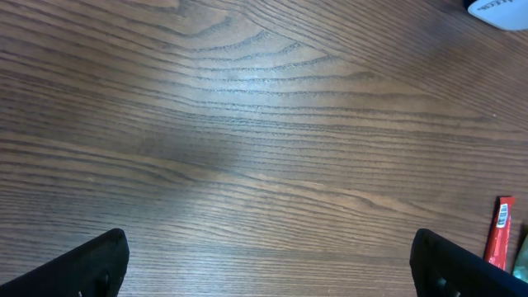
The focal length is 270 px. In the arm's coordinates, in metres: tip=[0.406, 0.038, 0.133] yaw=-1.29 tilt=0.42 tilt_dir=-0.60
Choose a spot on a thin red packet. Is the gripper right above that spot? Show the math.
Thin red packet: pixel (499, 234)
Going straight down, the gripper lands at: (209, 158)
Gap right in the image ≈ 0.397 m
Gap up in the image ≈ -0.136 m
Image right, in the arm's axes = (cos(yaw), sin(yaw)) = (cos(-1.29), sin(-1.29)) = (0.277, -0.961)
Image up, in the arm's axes = (-sin(yaw), cos(yaw)) = (0.961, 0.277)
Move = gap right × image right + gap up × image up = 0.397 × (0.277, -0.961) + (-0.136) × (0.961, 0.277) = (-0.021, -0.419) m
Target = tip + move = (0.406, 0.038) + (-0.021, -0.419) = (0.385, -0.381) m
Length of the move = √((-0.021)² + (-0.419)²) = 0.420 m
Lined up (within 0.02 m)? 0.420 ≥ 0.02, so no
